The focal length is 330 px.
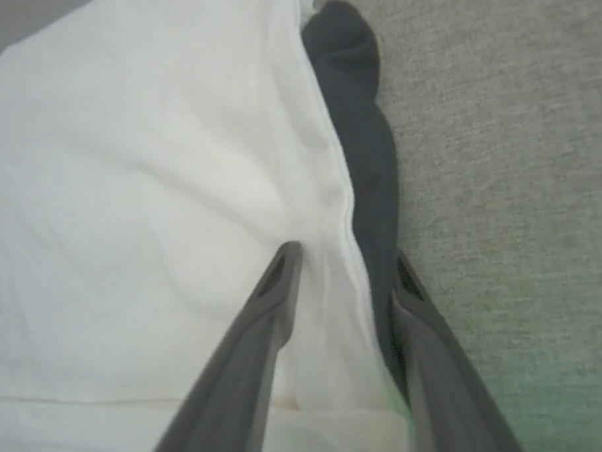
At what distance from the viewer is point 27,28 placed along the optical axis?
0.631ft

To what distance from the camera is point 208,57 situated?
0.141 meters

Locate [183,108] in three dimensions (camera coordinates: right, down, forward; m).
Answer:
(-0.051, -0.052, 0.146)

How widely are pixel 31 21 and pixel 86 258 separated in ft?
0.482

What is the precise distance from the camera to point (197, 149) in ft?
0.466

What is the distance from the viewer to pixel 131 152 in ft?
0.511

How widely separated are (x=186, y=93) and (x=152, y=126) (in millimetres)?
22

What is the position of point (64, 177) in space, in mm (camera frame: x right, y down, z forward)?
(-119, -24, 172)

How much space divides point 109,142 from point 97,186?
2.2cm

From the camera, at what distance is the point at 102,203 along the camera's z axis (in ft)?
0.527

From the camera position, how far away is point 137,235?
15.2 centimetres

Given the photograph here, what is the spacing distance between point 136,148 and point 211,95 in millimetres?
45

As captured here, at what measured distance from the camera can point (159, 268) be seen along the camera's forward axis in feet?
0.478

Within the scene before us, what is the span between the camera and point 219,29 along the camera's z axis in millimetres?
139

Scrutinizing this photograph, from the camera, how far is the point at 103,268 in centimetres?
15.9

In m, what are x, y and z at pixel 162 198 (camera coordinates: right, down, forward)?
(-0.060, -0.012, 0.148)
